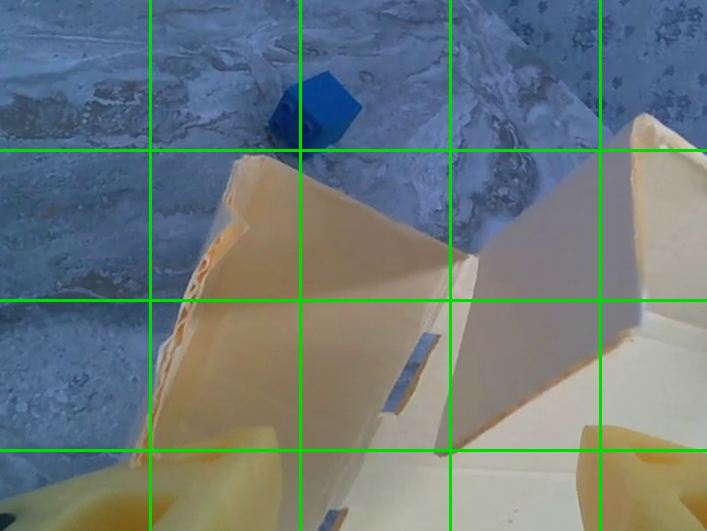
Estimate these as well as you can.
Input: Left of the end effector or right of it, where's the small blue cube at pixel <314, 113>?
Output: Left
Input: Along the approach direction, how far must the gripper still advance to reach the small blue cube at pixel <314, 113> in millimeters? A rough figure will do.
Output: 266 millimeters
